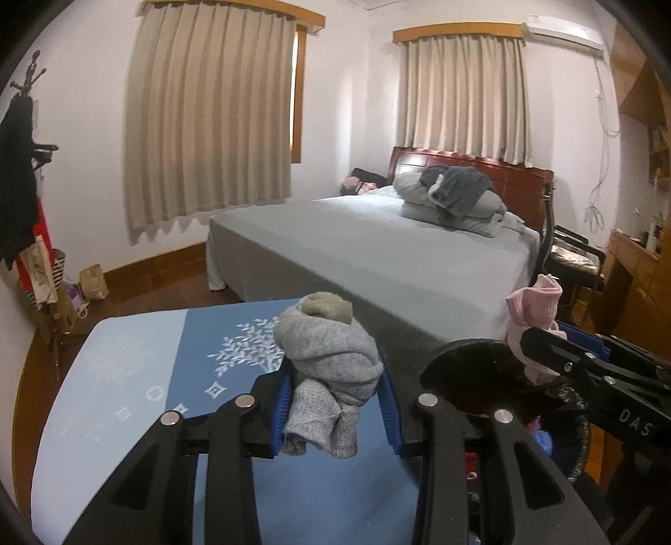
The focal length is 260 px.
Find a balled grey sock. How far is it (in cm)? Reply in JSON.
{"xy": [328, 361], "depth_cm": 9.0}
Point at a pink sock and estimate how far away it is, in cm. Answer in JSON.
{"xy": [535, 306], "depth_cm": 12.0}
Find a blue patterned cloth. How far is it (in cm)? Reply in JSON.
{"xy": [201, 356], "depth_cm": 38.0}
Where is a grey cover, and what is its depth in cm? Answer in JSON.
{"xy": [398, 256], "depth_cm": 94.0}
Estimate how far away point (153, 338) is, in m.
0.40
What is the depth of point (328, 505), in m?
0.19
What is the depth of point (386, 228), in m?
1.32
